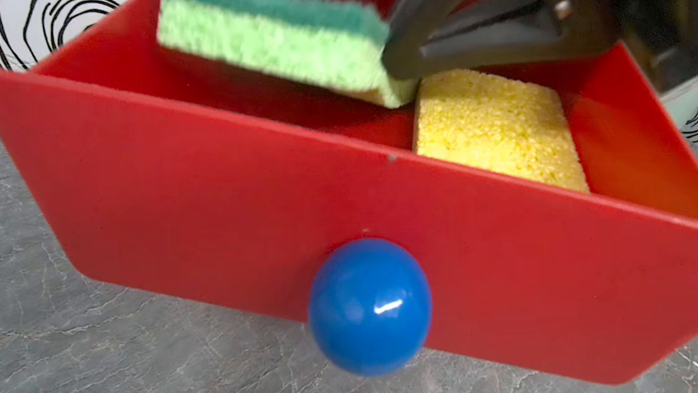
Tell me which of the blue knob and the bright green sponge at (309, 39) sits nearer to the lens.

the blue knob

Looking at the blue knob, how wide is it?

roughly 28 millimetres

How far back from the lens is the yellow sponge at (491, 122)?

roughly 183 millimetres

